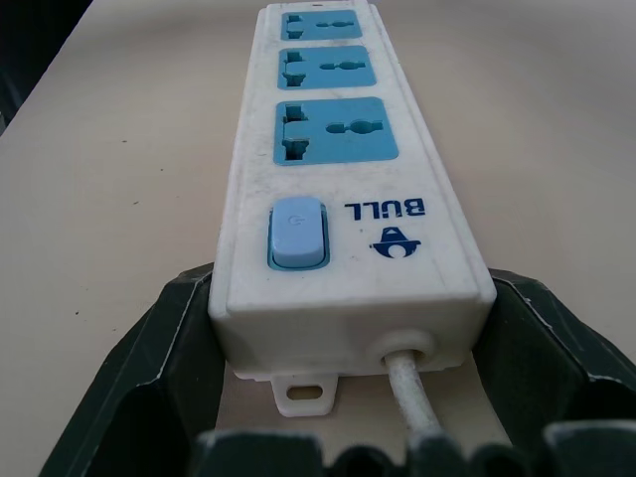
> Depth estimate for pixel (x=230, y=332), please.
Roughly 7.5 centimetres from the viewpoint.
> Depth estimate for pixel (x=190, y=299), please.
Roughly 7.2 centimetres from the viewpoint.
> Depth estimate for pixel (x=240, y=236), please.
Roughly 8.4 centimetres from the viewpoint.
> Depth estimate for pixel (x=350, y=194), please.
Roughly 9.1 centimetres from the viewpoint.
